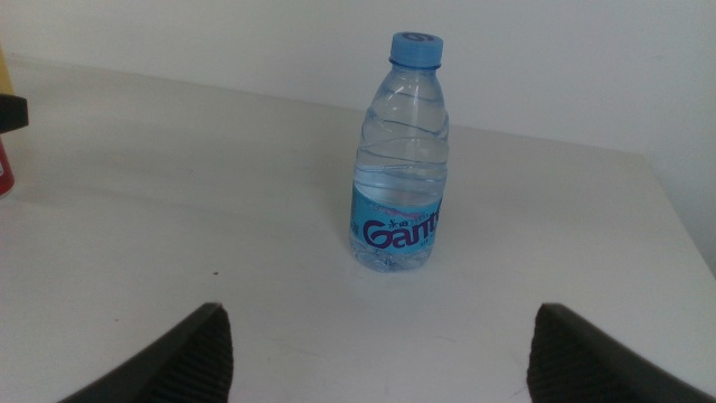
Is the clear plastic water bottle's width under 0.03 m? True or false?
false

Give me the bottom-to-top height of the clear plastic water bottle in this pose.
0.163 m

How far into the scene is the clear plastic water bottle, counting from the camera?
0.325 m

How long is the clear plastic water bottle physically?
0.160 m

